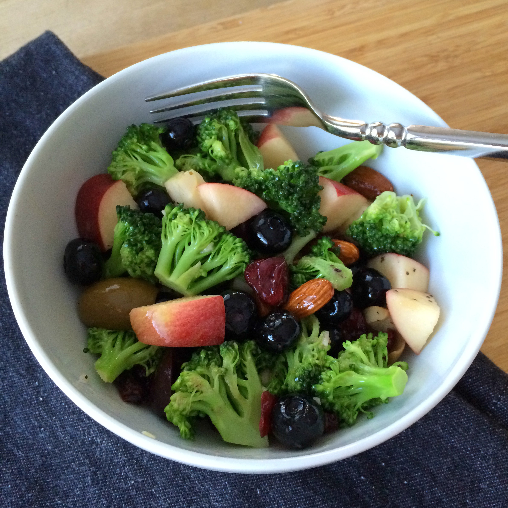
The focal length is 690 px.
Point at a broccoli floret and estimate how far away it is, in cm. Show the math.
Pixel: (221, 393)
Edges: (213, 346), (229, 442)
Size in the image = √((229 − 213)² + (442 − 346)²) = 97 px
Real size ≈ 2.9 cm
Distance = focal length × real size ÷ size in the image = 690 × 2.9 ÷ 97 = 20.6 cm
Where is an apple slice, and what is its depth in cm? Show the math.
Pixel: (181, 322)
Edges: (131, 324), (224, 319)
Size in the image = √((224 − 131)² + (324 − 319)²) = 93 px
Real size ≈ 2.8 cm
Distance = focal length × real size ÷ size in the image = 690 × 2.8 ÷ 93 = 20.8 cm
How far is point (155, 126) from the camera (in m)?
0.241
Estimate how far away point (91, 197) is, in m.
0.231
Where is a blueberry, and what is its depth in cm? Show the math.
Pixel: (297, 420)
Edges: (287, 395), (307, 446)
Size in the image = √((307 − 287)² + (446 − 395)²) = 55 px
Real size ≈ 1.6 cm
Distance = focal length × real size ÷ size in the image = 690 × 1.6 ÷ 55 = 20.1 cm
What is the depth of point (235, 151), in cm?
23.9
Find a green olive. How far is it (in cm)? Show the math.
Pixel: (114, 301)
Edges: (78, 314), (156, 287)
Size in the image = √((156 − 78)² + (314 − 287)²) = 83 px
Real size ≈ 2.6 cm
Distance = focal length × real size ÷ size in the image = 690 × 2.6 ÷ 83 = 21.6 cm
